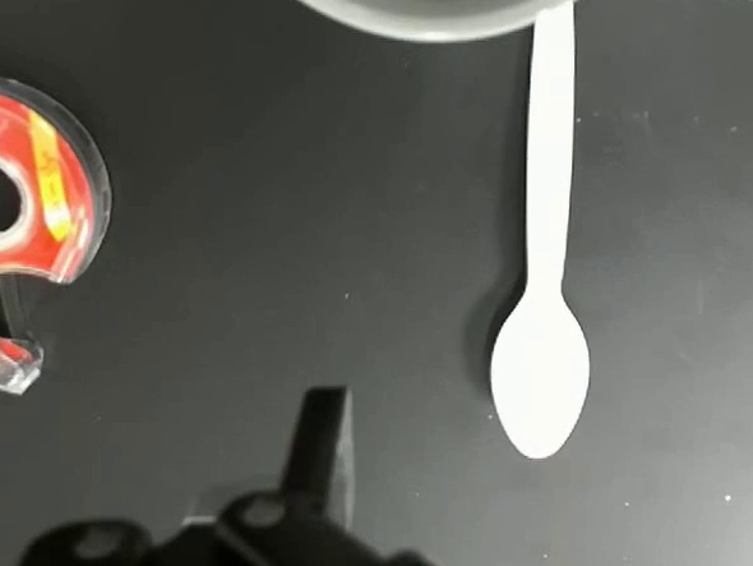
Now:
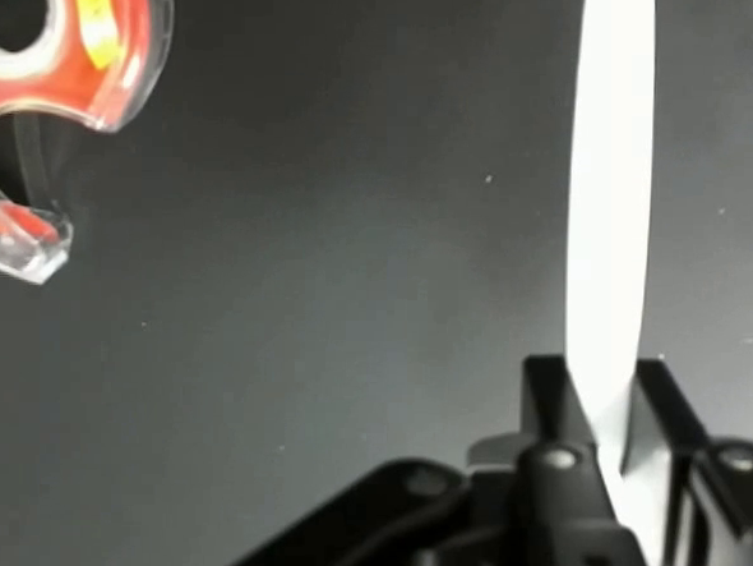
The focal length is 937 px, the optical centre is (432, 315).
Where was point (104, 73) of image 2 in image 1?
[61, 243]
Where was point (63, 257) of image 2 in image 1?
[36, 373]
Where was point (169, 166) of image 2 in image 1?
[113, 303]
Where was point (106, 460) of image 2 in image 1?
hidden
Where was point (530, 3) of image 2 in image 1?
[362, 175]
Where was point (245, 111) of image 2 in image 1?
[166, 261]
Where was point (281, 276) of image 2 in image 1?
[201, 377]
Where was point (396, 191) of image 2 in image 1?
[280, 310]
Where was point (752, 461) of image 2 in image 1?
on the gripper
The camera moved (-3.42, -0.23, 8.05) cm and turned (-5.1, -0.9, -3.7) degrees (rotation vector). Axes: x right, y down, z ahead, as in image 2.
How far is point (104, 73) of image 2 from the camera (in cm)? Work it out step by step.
In image 1: (61, 243)
Lens distortion: small
Corrected for the turn = (61, 243) rotated by (5.1, 0.9, 3.7) degrees = (82, 135)
Shift in y = 135 - 73 = 62 px
Pixels from centre = 135 - 315 = -180 px
Depth = (focal length * move down - pixels from centre * move ahead) / shift = (937 * (-0.23) - (-180) * 8.05) / 62 = (-215.51 - (-1449)) / 62 = 1233.49 / 62 = 19.9 cm
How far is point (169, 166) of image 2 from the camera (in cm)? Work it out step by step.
In image 1: (113, 303)
Lens distortion: small
Corrected for the turn = (113, 303) rotated by (5.1, 0.9, 3.7) degrees = (132, 199)
Shift in x = 132 - 169 = -37 px
Pixels from centre = 132 - 432 = -300 px
Depth = (focal length * move right - pixels from centre * move ahead) / shift = (937 * (-3.42) - (-300) * 8.05) / (-37) = (-3204.54 - (-2415)) / (-37) = -789.54 / (-37) = 21.3 cm
